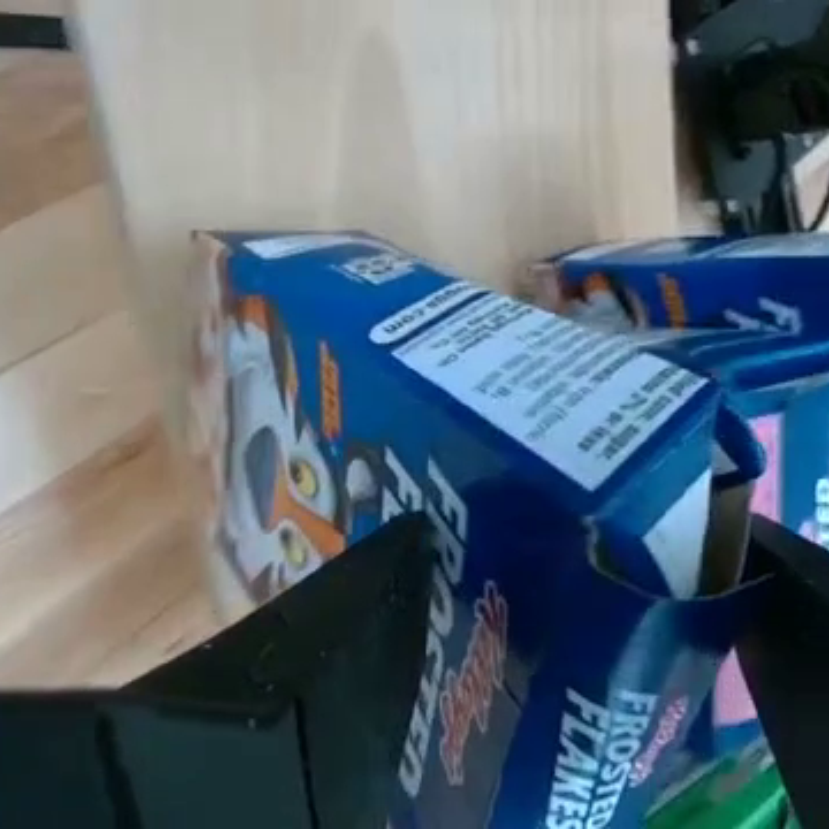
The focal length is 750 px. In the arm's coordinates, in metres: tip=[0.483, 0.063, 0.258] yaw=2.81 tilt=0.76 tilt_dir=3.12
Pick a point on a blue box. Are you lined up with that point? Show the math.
Blue box: pixel (452, 440)
Where the gripper would land if lowered straight down: (94, 391)
Gap right in the image ≈ -0.020 m, ignoring height (the point only appears right of the landing spot because of the viewpoint)
Gap up in the image ≈ 0.018 m, ignoring height (the point only appears below the landing spot because of the viewpoint)
Image right, in the arm's axes = (cos(yaw), sin(yaw)) = (cos(2.81), sin(2.81)) = (-0.946, 0.326)
Image up, in the arm's axes = (-sin(yaw), cos(yaw)) = (-0.326, -0.946)
Move = gap right × image right + gap up × image up = -0.020 × (-0.946, 0.326) + 0.018 × (-0.326, -0.946) = (0.013, -0.024) m
Goal = tip + move = (0.483, 0.063) + (0.013, -0.024) = (0.496, 0.039) m
Length of the move = √(0.013² + (-0.024)²) = 0.027 m
Lined up (within 0.02 m)? 0.027 ≥ 0.02, so no
